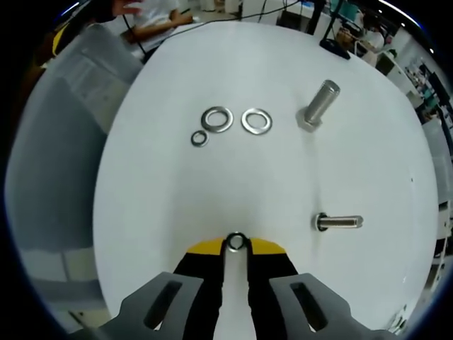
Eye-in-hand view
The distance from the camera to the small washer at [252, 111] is 6 inches.
